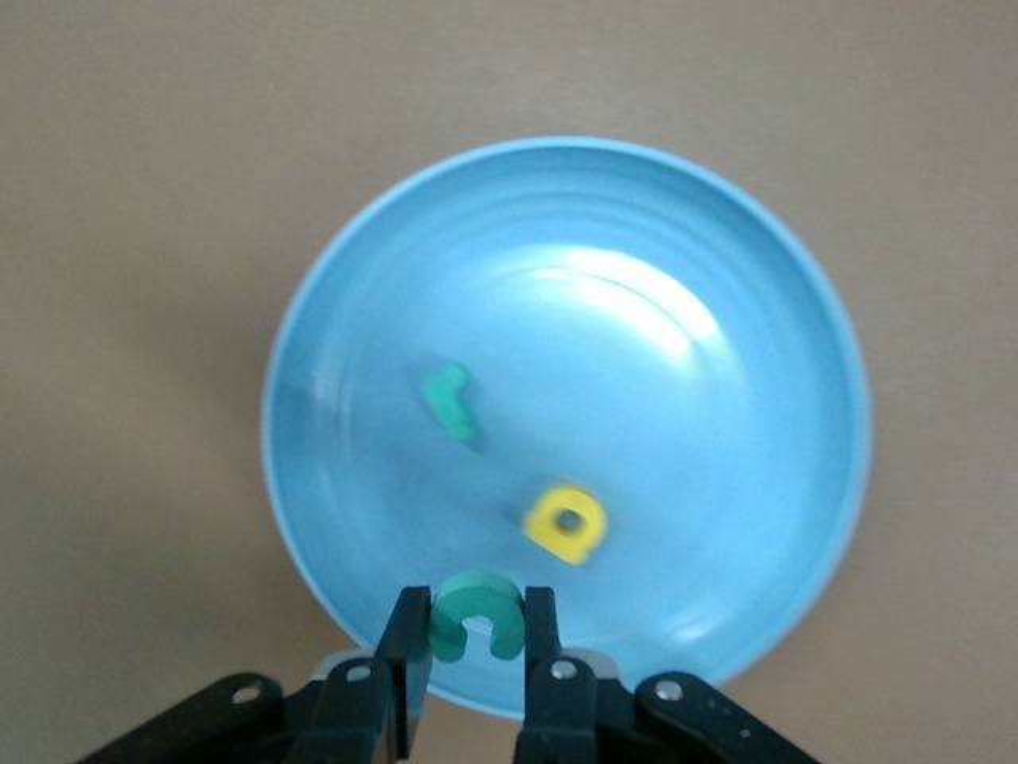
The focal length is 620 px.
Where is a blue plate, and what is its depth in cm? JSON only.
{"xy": [670, 400], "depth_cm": 21.8}
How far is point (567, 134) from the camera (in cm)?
21.0
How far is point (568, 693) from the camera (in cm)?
10.9
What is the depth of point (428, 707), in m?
0.247
